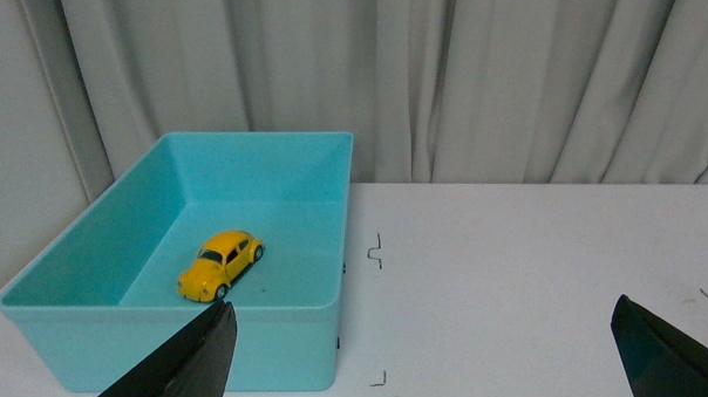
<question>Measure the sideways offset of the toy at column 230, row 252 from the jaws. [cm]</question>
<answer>15.2 cm to the left</answer>
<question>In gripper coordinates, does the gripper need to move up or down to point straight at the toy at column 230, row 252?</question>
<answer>down</answer>
